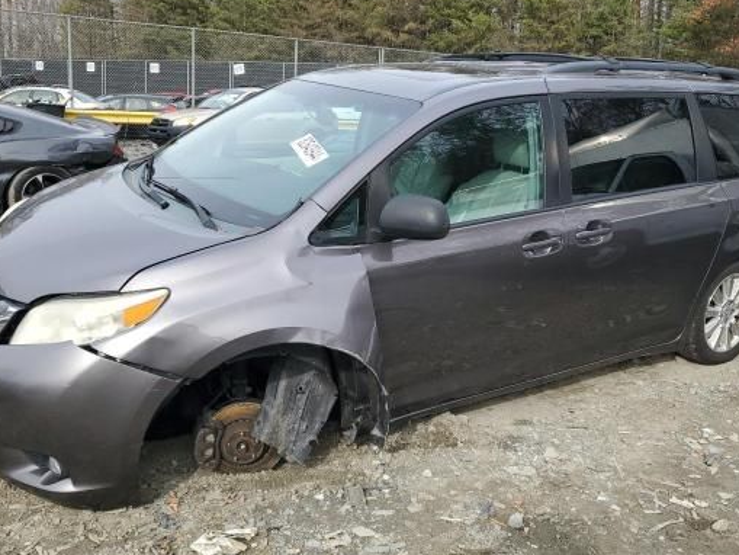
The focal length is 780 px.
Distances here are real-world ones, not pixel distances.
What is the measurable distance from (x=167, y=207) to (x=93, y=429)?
1040mm

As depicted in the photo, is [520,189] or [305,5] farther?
[305,5]

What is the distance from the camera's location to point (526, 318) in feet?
11.8

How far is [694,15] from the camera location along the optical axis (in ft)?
101

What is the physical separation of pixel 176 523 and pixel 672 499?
2061 millimetres

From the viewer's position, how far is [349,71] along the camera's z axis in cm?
412

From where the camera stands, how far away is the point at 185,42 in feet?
74.2

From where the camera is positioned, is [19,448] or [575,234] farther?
[575,234]

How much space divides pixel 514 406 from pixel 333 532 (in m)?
1.47

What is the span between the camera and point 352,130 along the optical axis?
3.44m

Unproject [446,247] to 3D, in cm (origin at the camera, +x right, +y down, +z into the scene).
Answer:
(33, -13, 329)

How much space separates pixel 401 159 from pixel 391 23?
35535 millimetres

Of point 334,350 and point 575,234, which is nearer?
point 334,350

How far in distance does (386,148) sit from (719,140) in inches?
89.9

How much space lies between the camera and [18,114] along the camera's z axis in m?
7.89

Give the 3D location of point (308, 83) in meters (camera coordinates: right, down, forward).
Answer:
(-0.32, -1.01, 4.10)

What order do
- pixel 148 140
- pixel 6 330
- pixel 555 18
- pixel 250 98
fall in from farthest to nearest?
pixel 555 18, pixel 148 140, pixel 250 98, pixel 6 330

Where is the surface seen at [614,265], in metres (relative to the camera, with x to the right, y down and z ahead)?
(1.21, -0.06, 3.83)

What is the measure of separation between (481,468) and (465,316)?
69 centimetres

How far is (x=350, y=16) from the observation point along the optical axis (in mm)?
36727

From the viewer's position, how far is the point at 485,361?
3544 mm

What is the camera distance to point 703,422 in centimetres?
409

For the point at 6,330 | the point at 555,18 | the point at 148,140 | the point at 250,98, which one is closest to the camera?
the point at 6,330
